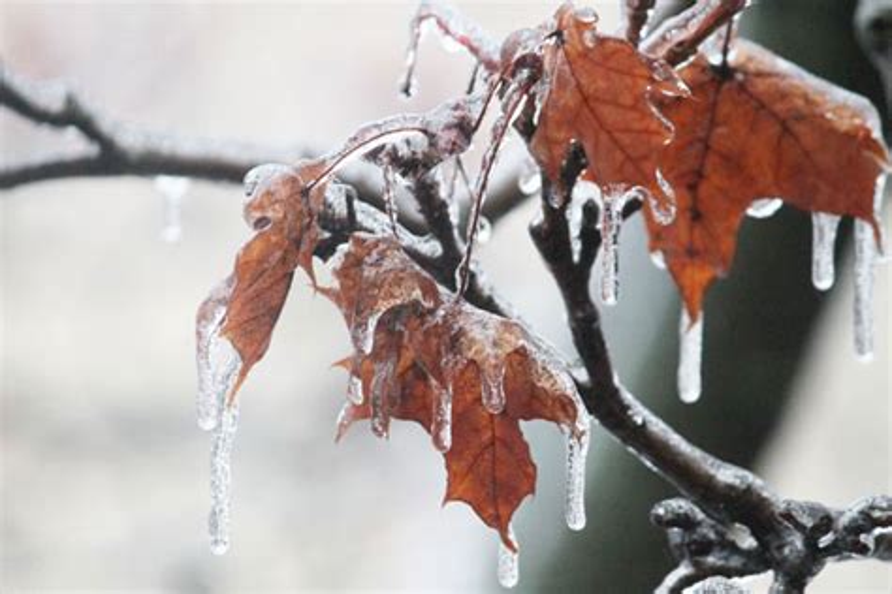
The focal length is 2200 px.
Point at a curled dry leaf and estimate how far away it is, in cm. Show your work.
Location: (450, 378)
Endpoints: (345, 254), (533, 487)
Size in pixels = √((533 - 345)² + (487 - 254)²) = 299 px
Physical size ≈ 6.2 cm
Distance from the camera = focal length × physical size / size in pixels = 2200 × 6.2 / 299 = 45.6 cm
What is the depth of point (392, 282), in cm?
44.9
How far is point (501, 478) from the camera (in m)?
0.47
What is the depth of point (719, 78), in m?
0.53
